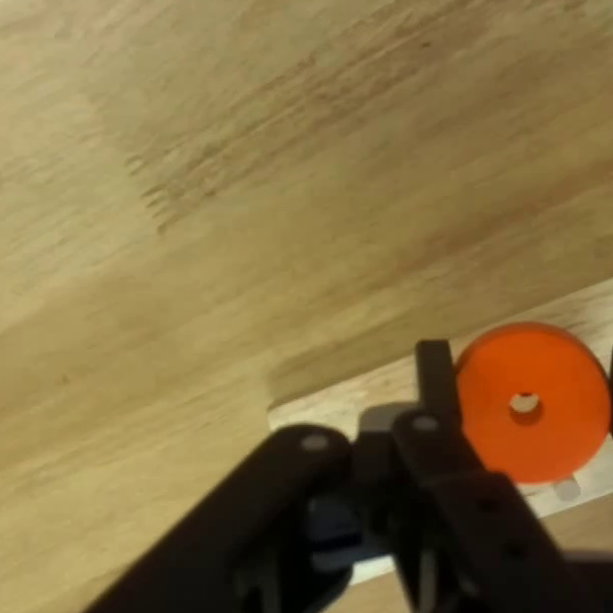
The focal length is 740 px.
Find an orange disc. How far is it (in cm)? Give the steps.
Position in the image: (530, 375)
Opposite edges: (523, 323), (546, 482)
Apparent size = √((546 − 523)² + (482 − 323)²) = 161 px
True size ≈ 3.7 cm
Depth = focal length × true size ÷ apparent size = 740 × 3.7 ÷ 161 = 17.0 cm
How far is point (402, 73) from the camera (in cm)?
19.8
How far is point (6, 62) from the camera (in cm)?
20.3
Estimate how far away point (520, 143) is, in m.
0.199
